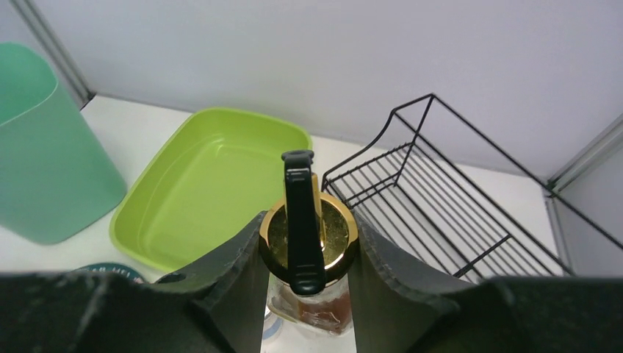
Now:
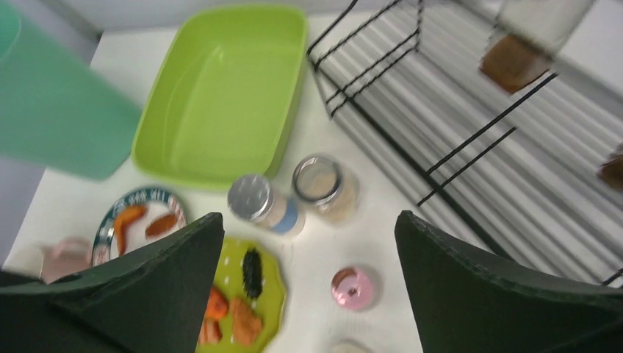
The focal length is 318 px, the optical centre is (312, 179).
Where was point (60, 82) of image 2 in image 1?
[65, 140]
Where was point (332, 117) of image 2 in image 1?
hidden
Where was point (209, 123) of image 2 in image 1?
[194, 208]
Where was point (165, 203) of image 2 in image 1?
hidden
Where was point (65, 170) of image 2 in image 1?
[13, 228]
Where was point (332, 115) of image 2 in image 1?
hidden
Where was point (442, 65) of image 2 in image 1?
[413, 202]
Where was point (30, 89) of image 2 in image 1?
[34, 141]
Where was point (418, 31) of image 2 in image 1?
[397, 171]
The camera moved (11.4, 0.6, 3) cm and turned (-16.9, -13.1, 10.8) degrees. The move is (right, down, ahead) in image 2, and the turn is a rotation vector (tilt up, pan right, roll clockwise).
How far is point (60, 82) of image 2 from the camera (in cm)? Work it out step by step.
Same point in image 1: (65, 140)
Lens distortion: small
With the camera's turn undone = (65, 140) rotated by (16.9, 13.1, -10.8) degrees = (145, 90)
Disparity in x = 145 - 60 = 85 px
Pixels from centre = 145 - 312 = -167 px
Depth = (focal length × move right - pixels from centre × move ahead) / disparity = (318 × 11.4 - (-167) × 3) / 85 = (3625.2 - (-501)) / 85 = 4126.2 / 85 = 48.5 cm
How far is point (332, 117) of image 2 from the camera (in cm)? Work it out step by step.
Same point in image 1: hidden, so can't triangulate
Estimated depth ≈ 55.6 cm
